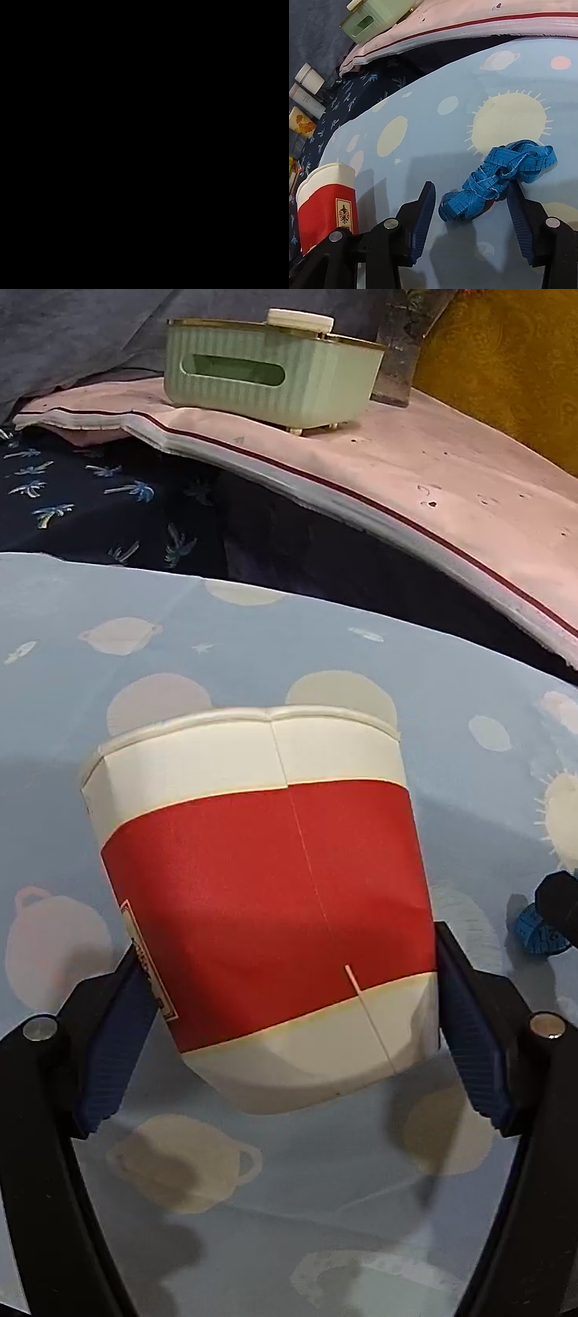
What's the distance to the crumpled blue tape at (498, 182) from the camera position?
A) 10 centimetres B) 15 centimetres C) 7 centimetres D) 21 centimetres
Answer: A
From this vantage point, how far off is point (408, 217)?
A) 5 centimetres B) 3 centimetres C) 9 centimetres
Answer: C
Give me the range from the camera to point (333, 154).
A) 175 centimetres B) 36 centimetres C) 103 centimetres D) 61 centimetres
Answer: B
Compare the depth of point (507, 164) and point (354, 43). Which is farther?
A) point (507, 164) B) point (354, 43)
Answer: B
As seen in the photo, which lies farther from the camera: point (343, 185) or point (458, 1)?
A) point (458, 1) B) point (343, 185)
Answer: A
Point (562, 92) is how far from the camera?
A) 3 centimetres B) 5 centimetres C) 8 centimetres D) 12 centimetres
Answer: D
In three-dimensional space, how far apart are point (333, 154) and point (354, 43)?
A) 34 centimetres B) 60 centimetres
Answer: B
